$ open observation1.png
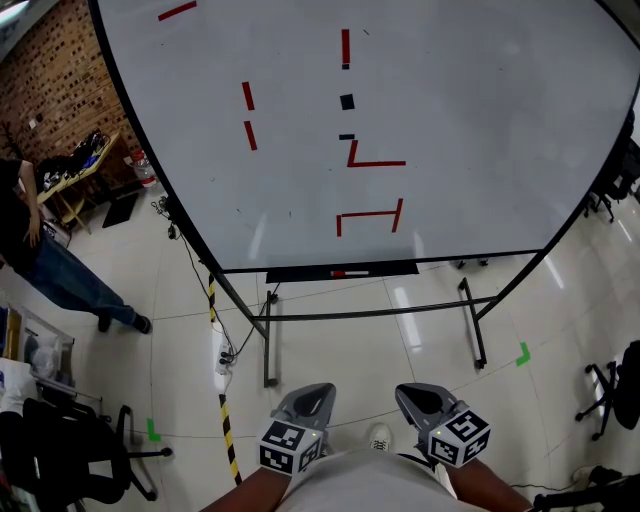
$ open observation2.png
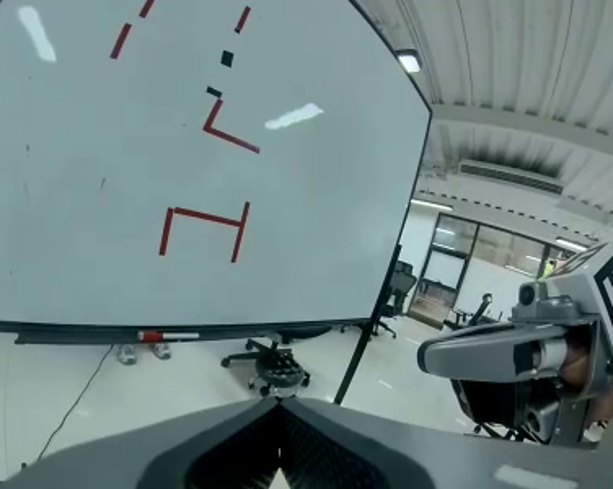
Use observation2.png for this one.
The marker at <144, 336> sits 14 inches from the camera.
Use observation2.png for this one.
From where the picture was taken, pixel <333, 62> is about 21 inches away.
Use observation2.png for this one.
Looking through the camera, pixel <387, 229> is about 35 inches away.
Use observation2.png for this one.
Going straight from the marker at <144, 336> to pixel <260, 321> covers 11 inches.
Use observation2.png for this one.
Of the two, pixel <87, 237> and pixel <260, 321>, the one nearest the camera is pixel <87, 237>.
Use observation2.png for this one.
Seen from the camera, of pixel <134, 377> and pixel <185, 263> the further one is pixel <134, 377>.
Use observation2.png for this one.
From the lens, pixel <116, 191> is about 12 inches away.
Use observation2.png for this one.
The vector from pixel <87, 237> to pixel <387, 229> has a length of 34 inches.
